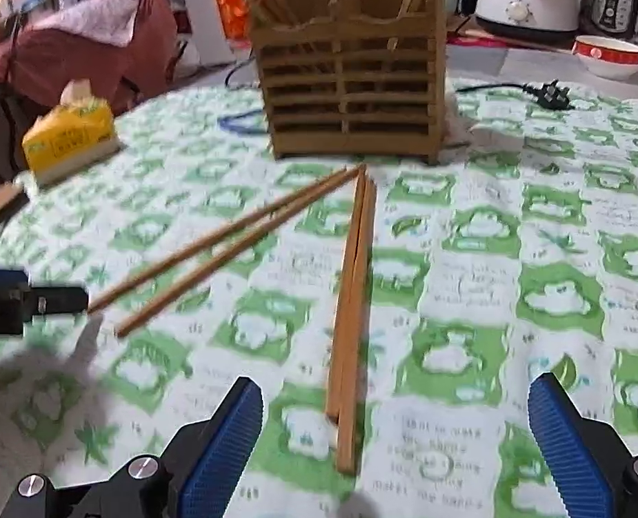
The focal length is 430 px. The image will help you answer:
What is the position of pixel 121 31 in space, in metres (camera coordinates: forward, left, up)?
(1.530, 0.911, 0.981)

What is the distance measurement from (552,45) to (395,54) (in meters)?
0.645

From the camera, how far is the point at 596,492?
0.192ft

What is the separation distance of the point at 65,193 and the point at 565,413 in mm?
478

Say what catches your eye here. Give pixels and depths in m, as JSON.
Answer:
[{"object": "bowl", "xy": [610, 54], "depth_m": 0.480}, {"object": "power plug", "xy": [554, 94], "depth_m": 0.385}]

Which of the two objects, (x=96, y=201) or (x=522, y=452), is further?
(x=96, y=201)

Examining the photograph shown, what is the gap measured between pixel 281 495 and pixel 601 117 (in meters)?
0.449

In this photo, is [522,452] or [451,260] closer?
[522,452]

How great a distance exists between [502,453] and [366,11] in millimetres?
331

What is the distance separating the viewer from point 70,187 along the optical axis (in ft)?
1.356

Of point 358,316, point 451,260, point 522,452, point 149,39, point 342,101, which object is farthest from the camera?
point 149,39

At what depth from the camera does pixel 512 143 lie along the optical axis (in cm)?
32.3

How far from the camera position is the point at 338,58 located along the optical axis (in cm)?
29.1

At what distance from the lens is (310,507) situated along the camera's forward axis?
0.420 feet

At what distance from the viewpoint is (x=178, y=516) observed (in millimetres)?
65

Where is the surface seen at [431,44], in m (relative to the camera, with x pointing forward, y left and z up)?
(0.262, -0.073, 0.151)

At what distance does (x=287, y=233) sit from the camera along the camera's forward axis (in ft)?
0.873

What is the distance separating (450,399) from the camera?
0.499 feet
